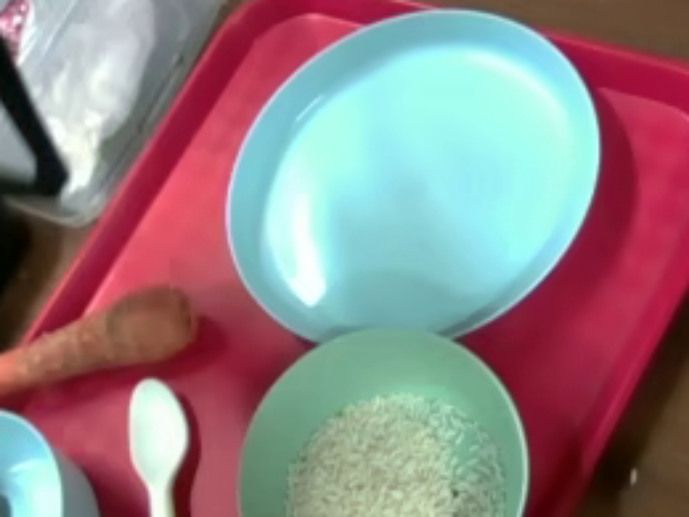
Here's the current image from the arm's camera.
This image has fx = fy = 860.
For the surface at column 91, row 290 versus the surface at column 351, row 295, closer to the camera is the surface at column 351, row 295.
The 3D distance between the surface at column 91, row 290 and the surface at column 412, row 78 comes to 21.1 centimeters.
In camera coordinates, the surface at column 499, row 332 has a depth of 38.3 centimeters.
The surface at column 348, row 306 is at a depth of 41.4 centimeters.
In this image, the depth of the surface at column 300, row 269 is roughly 43.4 centimeters.
Of the surface at column 568, row 216 and the surface at column 412, row 78, the one farther from the camera is the surface at column 412, row 78.
